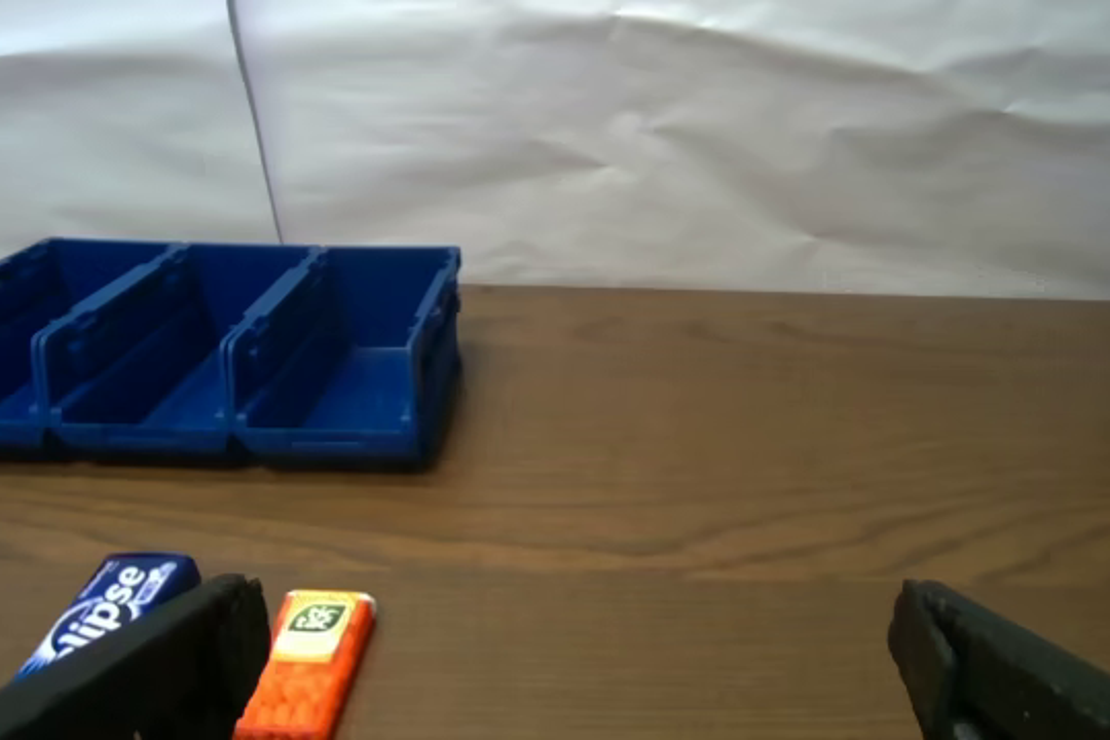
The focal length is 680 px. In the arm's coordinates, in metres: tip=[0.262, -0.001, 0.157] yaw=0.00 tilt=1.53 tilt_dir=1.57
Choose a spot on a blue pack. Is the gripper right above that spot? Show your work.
Blue pack: pixel (140, 578)
Going straight down, the gripper lands: below the picture
Gap right in the picture ≈ -0.192 m
Gap up in the picture ≈ 0.127 m
Picture right, in the arm's axes = (cos(yaw), sin(yaw)) = (cos(0.00), sin(0.00)) = (1.000, 0.000)
Picture up, in the arm's axes = (-sin(yaw), cos(yaw)) = (0.000, 1.000)
Move = gap right * picture right + gap up * picture up = -0.192 * (1.000, 0.000) + 0.127 * (0.000, 1.000) = (-0.192, 0.127) m
Target = tip + move = (0.262, -0.001) + (-0.192, 0.127) = (0.070, 0.126) m
Distance to move = sqrt((-0.192)^2 + 0.127^2) = 0.230 m
Lined up (within 0.02 m)? 0.230 >= 0.02, so no
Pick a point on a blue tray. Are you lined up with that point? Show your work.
Blue tray: pixel (122, 348)
Going straight down, the gripper lands: below the picture
Gap right in the picture ≈ -0.283 m
Gap up in the picture ≈ 0.277 m
Picture right, in the arm's axes = (cos(yaw), sin(yaw)) = (cos(0.00), sin(0.00)) = (1.000, 0.000)
Picture up, in the arm's axes = (-sin(yaw), cos(yaw)) = (0.000, 1.000)
Move = gap right * picture right + gap up * picture up = -0.283 * (1.000, 0.000) + 0.277 * (0.000, 1.000) = (-0.283, 0.277) m
Target = tip + move = (0.262, -0.001) + (-0.283, 0.277) = (-0.021, 0.276) m
Distance to move = sqrt((-0.283)^2 + 0.277^2) = 0.396 m
Lined up (within 0.02 m)? 0.396 >= 0.02, so no
